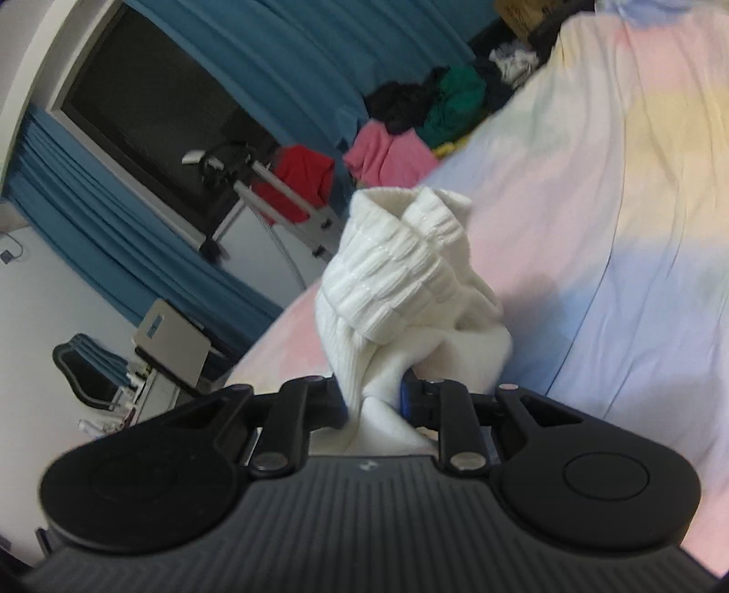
Work out whether the red garment @ x=301, y=178 or the point at x=129, y=323 is the more distant one.
My answer is the point at x=129, y=323.
Give me the depth of the pastel sheet @ x=615, y=205. (in millimeters)
Roughly 286 millimeters.
Tell me how far into the scene the point at x=570, y=284 sits, measured from the camera. (in millimeters)
I'd estimate 288 millimeters.
Can you tell if the point at x=305, y=314 is more than 500 millimeters away from the camera?
yes
Tell me the distance from the viewpoint to the point at x=264, y=36. (in millimeters)
Around 1188 millimeters.
